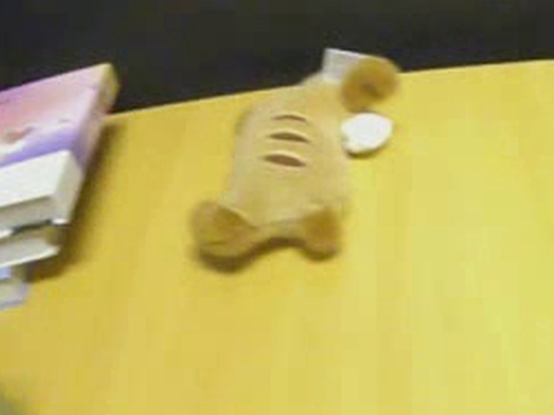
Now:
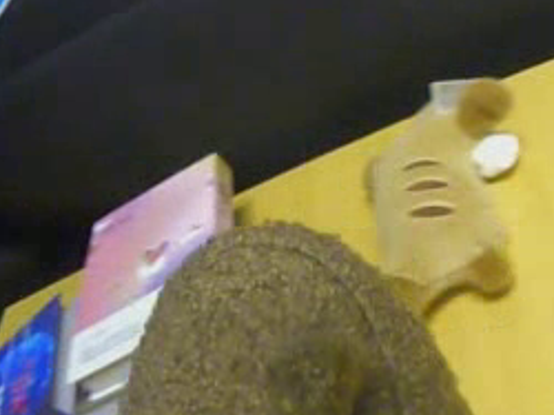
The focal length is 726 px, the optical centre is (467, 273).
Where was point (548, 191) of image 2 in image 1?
[404, 179]
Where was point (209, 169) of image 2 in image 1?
[97, 76]
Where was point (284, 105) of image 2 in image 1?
[192, 40]
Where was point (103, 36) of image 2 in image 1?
out of view
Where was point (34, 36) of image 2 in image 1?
out of view
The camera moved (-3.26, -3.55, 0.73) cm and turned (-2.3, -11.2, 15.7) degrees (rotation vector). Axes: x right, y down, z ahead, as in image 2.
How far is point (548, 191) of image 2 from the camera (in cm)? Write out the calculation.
In image 1: (404, 179)
Lens distortion: too large to triangulate
Depth ≈ 60.7 cm
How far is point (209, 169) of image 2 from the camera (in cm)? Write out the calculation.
In image 1: (97, 76)
Lens distortion: too large to triangulate
Depth ≈ 64.7 cm
